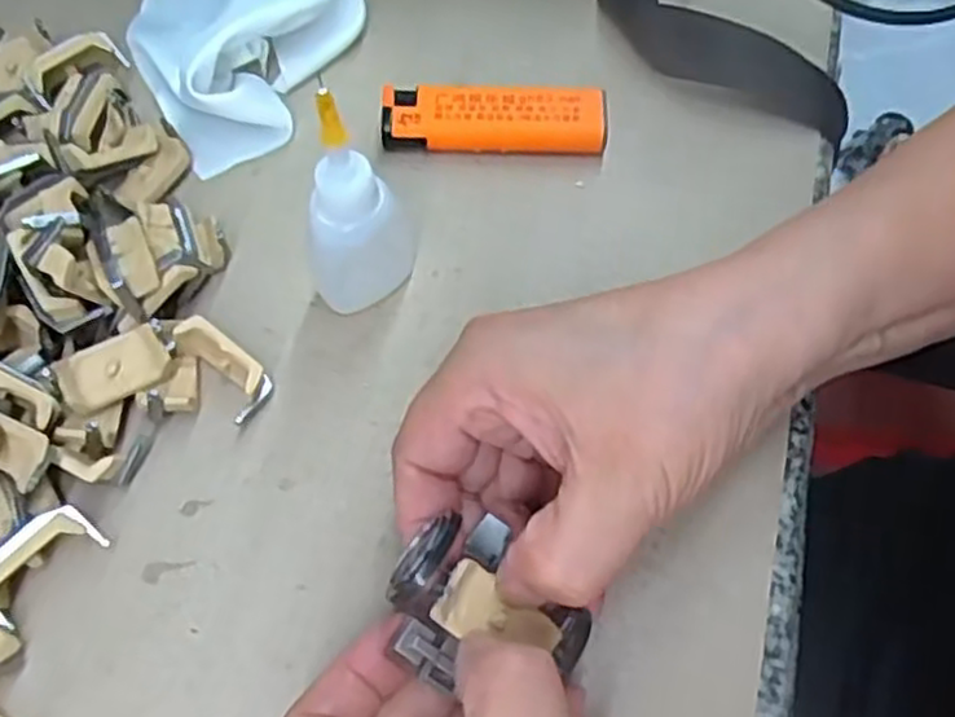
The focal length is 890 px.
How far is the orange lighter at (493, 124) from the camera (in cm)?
32.5
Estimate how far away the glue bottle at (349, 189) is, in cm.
26.5
